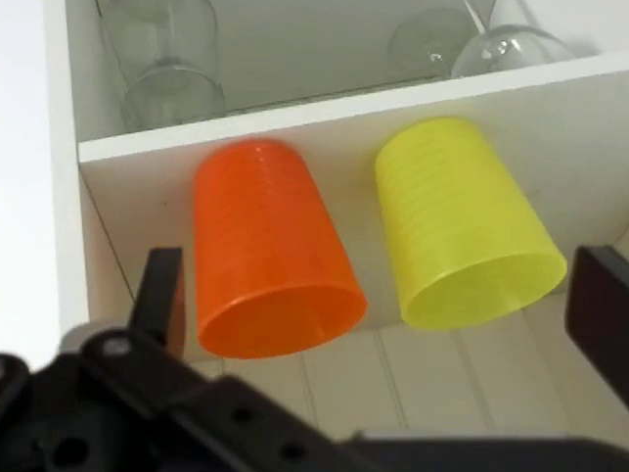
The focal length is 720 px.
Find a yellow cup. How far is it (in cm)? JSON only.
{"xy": [463, 216], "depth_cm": 32.6}
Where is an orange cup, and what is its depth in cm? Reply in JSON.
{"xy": [263, 246], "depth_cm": 30.9}
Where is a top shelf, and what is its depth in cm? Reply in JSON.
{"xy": [620, 138], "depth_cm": 40.9}
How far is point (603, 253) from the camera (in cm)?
15.0
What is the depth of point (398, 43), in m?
0.674
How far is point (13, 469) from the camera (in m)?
0.104
